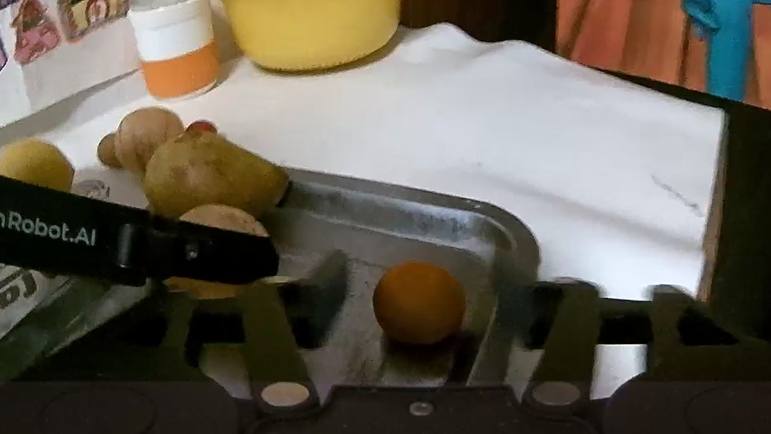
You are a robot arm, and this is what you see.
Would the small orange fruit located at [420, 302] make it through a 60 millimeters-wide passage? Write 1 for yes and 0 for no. 1
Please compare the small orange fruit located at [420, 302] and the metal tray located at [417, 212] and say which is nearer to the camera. The small orange fruit
